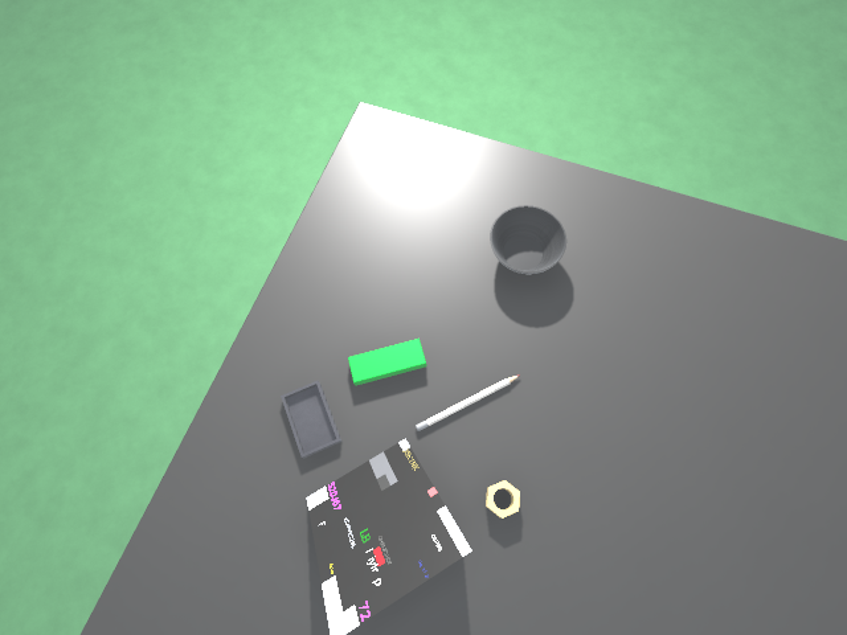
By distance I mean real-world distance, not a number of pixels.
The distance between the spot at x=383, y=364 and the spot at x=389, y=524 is 7 inches.
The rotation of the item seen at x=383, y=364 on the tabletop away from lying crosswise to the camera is 15 degrees.
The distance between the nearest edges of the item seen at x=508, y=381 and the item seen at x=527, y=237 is 5 inches.
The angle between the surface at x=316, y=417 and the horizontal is 0 degrees.
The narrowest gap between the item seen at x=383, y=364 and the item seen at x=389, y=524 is 3 inches.
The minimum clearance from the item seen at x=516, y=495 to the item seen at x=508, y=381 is 3 inches.
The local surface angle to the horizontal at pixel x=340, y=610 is 50 degrees.
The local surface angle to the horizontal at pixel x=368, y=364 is 0 degrees.
